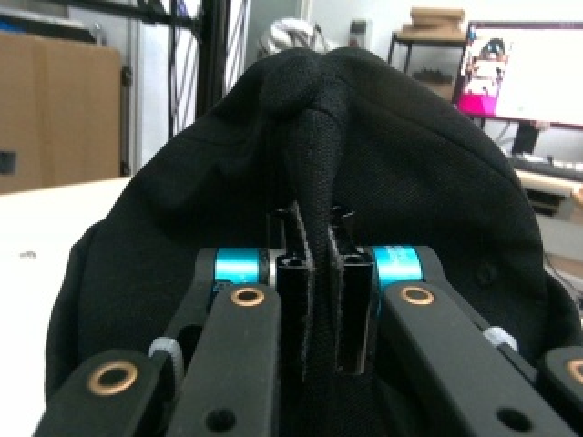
- The spot at pixel (66, 232) or the spot at pixel (108, 86), which one's closer?
- The spot at pixel (66, 232)
- How far into the scene is the spot at pixel (133, 130), counting from the camera?
- Around 1.95 m
- What is the depth value of the spot at pixel (73, 51)?
- Around 1.70 m
